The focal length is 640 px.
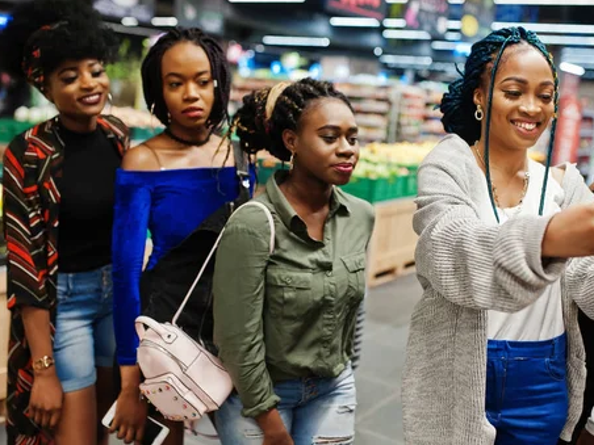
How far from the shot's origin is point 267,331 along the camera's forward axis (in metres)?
1.66

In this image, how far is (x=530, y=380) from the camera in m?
1.37

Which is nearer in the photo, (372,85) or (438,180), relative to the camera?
(438,180)

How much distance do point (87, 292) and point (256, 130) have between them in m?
0.78

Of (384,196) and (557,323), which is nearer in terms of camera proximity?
(557,323)

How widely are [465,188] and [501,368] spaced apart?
1.33 ft

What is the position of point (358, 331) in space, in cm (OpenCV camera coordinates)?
(26, 46, 266)

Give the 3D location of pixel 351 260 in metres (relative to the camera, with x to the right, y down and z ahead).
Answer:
(0.15, 0.10, 1.72)

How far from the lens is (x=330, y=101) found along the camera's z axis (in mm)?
1703

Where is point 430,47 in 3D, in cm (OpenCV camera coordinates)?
(518, -678, 2447)

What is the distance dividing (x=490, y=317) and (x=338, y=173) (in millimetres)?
550

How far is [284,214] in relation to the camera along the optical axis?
5.36ft

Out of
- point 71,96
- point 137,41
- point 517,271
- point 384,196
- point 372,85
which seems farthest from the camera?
point 137,41

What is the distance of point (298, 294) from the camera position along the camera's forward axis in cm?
162

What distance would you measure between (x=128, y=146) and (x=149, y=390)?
0.95 m

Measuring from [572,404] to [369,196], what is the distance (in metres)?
4.80

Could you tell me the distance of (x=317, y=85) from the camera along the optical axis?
1.76m

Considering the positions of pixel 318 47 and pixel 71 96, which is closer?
pixel 71 96

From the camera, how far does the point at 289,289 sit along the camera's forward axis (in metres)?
1.62

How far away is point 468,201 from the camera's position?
1259 mm

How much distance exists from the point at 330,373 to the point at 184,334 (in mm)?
403

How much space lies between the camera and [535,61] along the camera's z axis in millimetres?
1295

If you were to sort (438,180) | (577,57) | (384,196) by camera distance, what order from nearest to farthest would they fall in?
(438,180)
(384,196)
(577,57)
